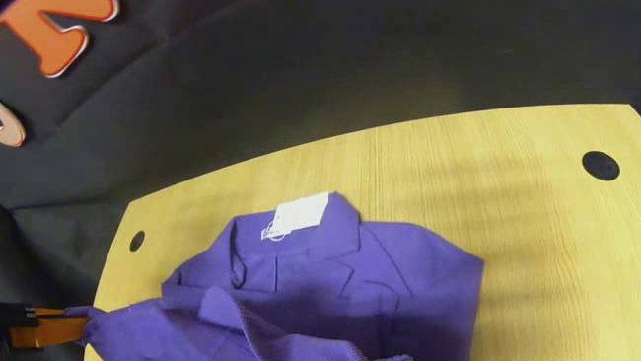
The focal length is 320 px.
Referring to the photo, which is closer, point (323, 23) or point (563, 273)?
point (563, 273)

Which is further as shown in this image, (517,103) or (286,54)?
(517,103)

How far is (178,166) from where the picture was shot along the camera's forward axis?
573 mm

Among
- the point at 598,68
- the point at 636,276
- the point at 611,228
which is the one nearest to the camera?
the point at 636,276

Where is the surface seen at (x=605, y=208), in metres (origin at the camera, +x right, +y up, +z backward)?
(0.316, -0.014, -0.249)

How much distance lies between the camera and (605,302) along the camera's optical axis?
187 millimetres

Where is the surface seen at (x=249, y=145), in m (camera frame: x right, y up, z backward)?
(-0.120, 0.070, -0.524)

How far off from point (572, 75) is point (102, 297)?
968mm

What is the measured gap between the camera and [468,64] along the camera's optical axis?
0.341 m

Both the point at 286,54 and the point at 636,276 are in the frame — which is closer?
the point at 636,276

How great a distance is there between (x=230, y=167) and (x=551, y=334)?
0.584 meters

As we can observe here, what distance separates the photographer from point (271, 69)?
1.211 ft

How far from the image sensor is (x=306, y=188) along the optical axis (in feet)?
1.525

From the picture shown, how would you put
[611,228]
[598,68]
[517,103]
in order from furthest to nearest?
[517,103], [598,68], [611,228]

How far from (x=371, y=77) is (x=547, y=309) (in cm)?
35.6

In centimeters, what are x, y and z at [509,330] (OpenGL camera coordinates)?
(17.0, -14.7, -21.8)

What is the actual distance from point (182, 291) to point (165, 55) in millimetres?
364

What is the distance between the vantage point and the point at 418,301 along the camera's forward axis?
0.271 metres

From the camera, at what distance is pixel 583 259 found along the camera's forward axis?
227mm

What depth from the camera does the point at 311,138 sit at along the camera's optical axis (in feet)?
1.680

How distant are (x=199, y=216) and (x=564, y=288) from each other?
55.6 cm

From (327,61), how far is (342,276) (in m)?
0.284

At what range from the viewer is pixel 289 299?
337 mm
